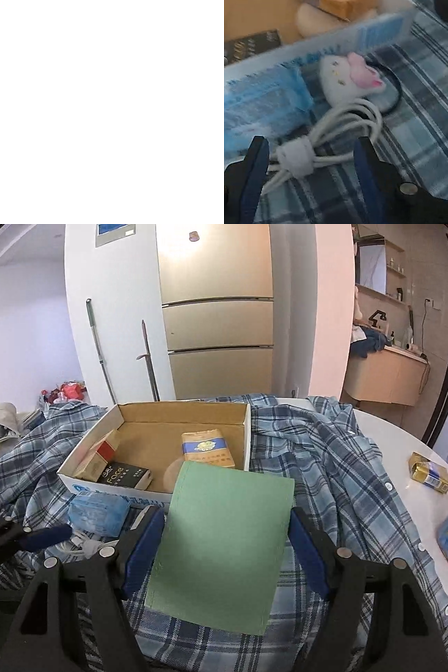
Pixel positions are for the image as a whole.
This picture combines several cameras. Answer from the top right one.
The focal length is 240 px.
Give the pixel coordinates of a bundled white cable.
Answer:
[330, 137]

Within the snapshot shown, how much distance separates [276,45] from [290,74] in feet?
0.122

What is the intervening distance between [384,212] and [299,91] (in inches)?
4.17

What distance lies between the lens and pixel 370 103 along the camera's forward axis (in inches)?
6.45

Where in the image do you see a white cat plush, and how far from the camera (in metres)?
(350, 76), 0.163 metres

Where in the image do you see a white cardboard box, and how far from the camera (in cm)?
(271, 59), 16.1 cm

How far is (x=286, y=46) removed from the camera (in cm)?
15.8

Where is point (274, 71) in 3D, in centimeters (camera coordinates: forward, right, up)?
(16.3, -4.3, 2.8)

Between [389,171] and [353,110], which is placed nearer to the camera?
[389,171]

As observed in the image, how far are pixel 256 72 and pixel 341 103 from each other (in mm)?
64

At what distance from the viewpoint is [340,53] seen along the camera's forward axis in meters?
0.191

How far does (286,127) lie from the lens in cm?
15.6

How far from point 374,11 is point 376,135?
0.425 ft

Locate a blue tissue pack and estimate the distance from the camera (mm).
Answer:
(252, 110), 148 mm

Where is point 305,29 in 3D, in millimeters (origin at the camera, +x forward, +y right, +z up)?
(205, -27, 73)

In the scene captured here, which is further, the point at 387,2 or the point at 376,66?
the point at 387,2

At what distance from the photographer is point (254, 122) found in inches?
5.82

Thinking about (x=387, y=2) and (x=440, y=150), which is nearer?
(x=440, y=150)

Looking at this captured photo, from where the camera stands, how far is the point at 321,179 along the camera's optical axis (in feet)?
0.490

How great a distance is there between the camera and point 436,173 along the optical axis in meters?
0.151

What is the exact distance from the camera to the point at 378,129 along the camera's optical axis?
0.523 feet
